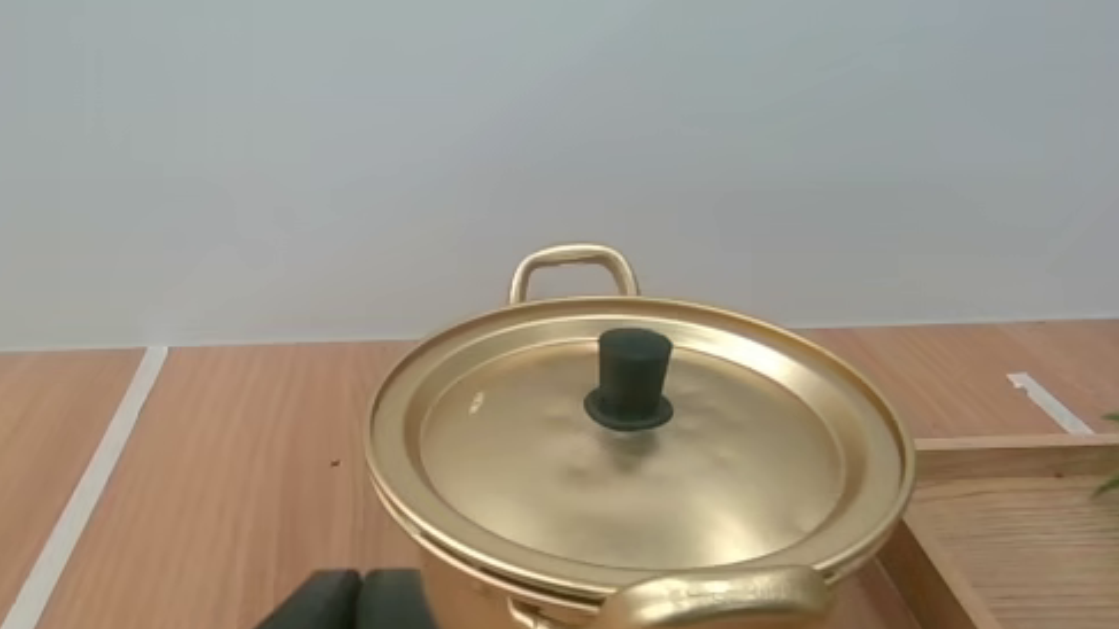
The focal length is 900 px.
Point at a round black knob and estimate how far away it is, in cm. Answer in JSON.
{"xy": [628, 402], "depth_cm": 27.7}
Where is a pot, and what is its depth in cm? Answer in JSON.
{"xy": [637, 487], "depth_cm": 25.9}
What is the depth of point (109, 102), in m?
0.426
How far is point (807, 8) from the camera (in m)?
0.417
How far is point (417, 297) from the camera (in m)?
0.487
